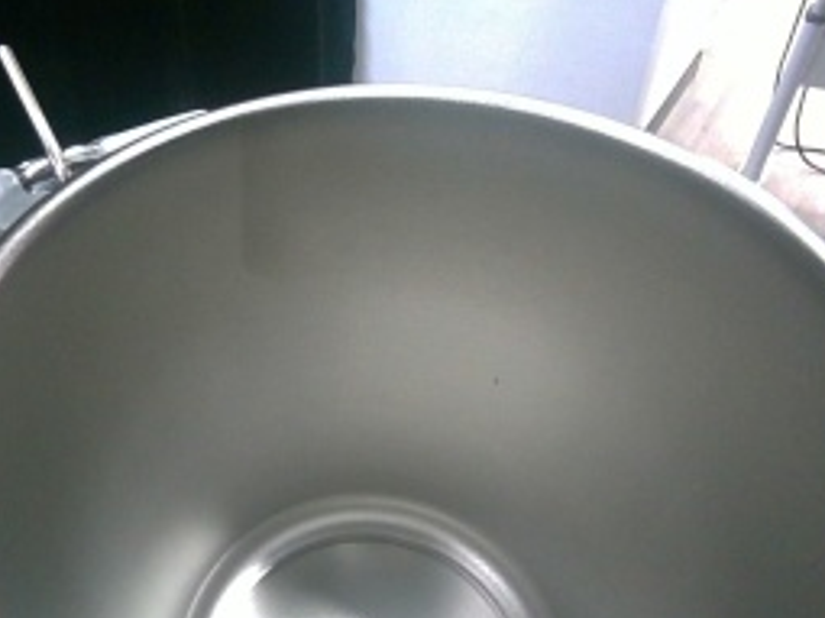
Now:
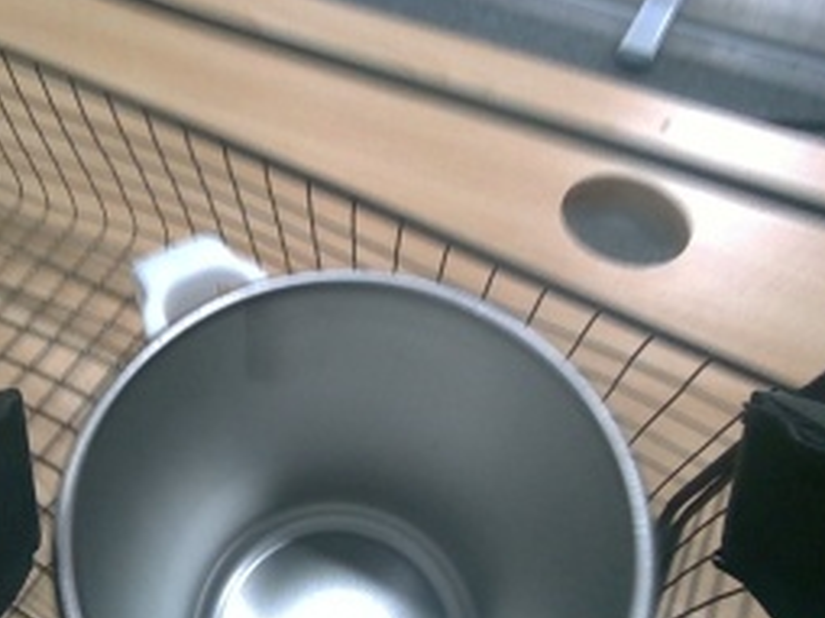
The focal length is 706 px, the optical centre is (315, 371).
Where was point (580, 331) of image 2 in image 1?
hidden
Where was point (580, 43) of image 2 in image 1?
hidden
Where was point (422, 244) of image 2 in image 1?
hidden
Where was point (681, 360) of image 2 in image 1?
hidden
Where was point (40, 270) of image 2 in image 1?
hidden
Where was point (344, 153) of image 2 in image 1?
hidden
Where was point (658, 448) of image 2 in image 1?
hidden
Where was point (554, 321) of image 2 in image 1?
hidden
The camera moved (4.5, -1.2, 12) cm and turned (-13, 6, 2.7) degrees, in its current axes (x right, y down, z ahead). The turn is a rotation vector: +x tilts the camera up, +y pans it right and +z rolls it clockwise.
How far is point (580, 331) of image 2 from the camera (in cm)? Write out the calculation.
In image 1: hidden, so can't triangulate
Depth ≈ 25.0 cm
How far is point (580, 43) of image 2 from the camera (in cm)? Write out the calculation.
In image 1: hidden, so can't triangulate
Depth ≈ 148.0 cm
